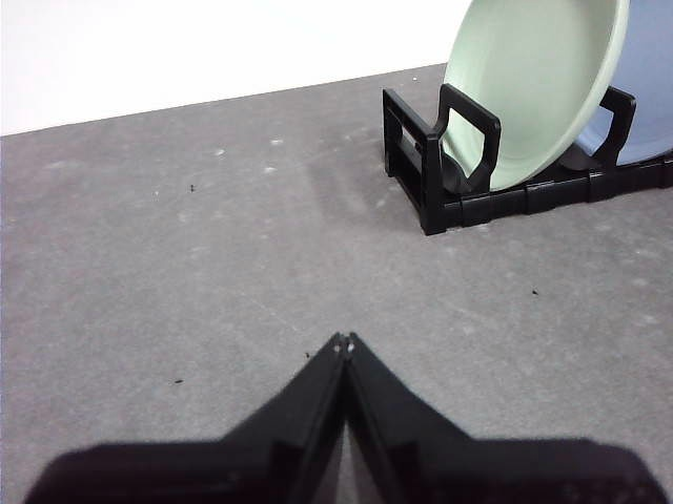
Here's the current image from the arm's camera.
**Estimate the camera's range to the green plate at (x=531, y=85).
Options: 18.2 centimeters | 74.3 centimeters | 36.8 centimeters | 9.0 centimeters**
36.8 centimeters

**In terms of distance to the camera, which is greater: pixel (x=573, y=273) or the blue plate at (x=644, y=79)?
Options: pixel (x=573, y=273) | the blue plate at (x=644, y=79)**
the blue plate at (x=644, y=79)

**What's the distance to pixel (x=621, y=288) from the camera position?
Options: 129.8 centimeters | 61.6 centimeters | 13.9 centimeters | 29.3 centimeters**
29.3 centimeters

**Between pixel (x=235, y=22) and pixel (x=509, y=48), what's closest to the camera?
Options: pixel (x=509, y=48) | pixel (x=235, y=22)**
pixel (x=509, y=48)

**distance camera pixel (x=384, y=29)
Options: 70.1 centimeters | 36.9 centimeters**
70.1 centimeters

**depth from camera for pixel (x=503, y=148)
Options: 38.6 centimeters | 19.8 centimeters**
38.6 centimeters

**How long would a straight line from the blue plate at (x=644, y=79) to pixel (x=573, y=273) be?
Options: 36.7 centimeters | 20.5 centimeters**
20.5 centimeters

